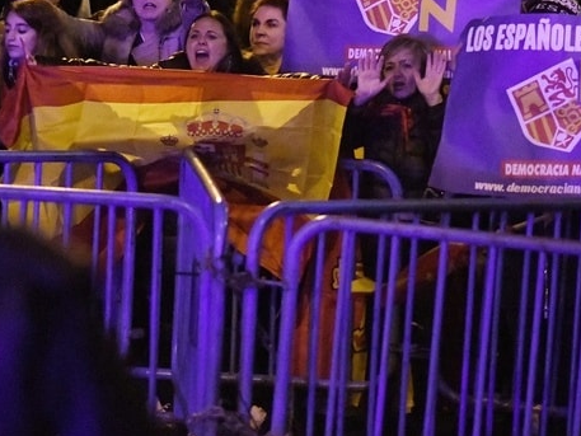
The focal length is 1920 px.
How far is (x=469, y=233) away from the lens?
6.20 metres

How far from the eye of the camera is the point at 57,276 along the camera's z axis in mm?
2870

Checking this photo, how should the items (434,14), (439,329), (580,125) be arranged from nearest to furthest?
(439,329) < (580,125) < (434,14)

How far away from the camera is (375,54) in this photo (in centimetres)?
890

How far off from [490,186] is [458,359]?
2.45 ft

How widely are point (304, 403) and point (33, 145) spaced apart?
5.37 ft

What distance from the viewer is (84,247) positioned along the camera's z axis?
751cm

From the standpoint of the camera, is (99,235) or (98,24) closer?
(99,235)

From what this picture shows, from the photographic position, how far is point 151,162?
8.02m

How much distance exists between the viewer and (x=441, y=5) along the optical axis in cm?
900

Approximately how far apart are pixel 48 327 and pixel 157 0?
6.65m

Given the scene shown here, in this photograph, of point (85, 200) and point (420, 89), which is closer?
point (85, 200)

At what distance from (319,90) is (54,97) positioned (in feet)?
3.72

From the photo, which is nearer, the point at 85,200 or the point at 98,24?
the point at 85,200

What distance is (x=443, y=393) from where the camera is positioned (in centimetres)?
725

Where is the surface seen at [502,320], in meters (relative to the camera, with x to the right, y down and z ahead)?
(0.84, 0.41, 7.64)

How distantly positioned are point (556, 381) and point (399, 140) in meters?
1.43

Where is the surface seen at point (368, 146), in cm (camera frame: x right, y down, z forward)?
(34, -31, 837)

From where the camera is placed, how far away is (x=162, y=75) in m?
8.04

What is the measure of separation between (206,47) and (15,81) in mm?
872

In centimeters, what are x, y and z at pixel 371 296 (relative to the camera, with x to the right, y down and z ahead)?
(31, 30, 740)

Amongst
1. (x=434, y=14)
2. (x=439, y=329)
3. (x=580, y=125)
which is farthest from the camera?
(x=434, y=14)

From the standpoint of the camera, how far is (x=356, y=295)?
24.1 ft
